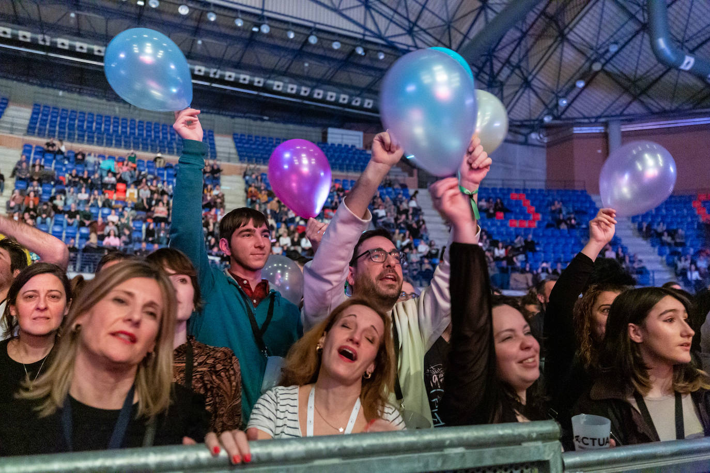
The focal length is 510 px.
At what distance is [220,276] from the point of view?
6.80 ft

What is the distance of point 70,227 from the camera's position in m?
8.77

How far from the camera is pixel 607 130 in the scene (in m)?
15.4

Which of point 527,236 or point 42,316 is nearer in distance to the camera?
point 42,316

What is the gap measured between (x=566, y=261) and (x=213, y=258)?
8.12m

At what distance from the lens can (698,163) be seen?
14125 mm

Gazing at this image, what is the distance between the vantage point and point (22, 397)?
1.18 metres

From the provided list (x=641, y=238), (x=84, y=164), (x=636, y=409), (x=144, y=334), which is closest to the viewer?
(x=144, y=334)

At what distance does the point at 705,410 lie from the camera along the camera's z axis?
1.65 metres

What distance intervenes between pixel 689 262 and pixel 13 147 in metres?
15.1

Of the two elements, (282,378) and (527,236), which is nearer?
(282,378)

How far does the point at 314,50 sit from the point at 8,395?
14.1m

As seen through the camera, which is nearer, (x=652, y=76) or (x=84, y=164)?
(x=84, y=164)

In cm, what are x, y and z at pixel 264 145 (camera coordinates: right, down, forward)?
(-258, -259, 1467)

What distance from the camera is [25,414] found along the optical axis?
1.16 m

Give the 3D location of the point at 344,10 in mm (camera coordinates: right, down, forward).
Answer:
(-278, -5946, 13461)

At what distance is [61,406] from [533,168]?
17106 millimetres

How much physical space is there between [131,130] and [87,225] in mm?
5105

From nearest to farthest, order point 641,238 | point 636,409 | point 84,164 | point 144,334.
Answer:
point 144,334, point 636,409, point 84,164, point 641,238

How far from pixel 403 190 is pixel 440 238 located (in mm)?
1599

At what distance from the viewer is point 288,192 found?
2.62 m

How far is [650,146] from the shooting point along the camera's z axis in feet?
8.30

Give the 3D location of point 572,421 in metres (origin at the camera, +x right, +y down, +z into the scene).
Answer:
(0.56, 0.48, 1.32)
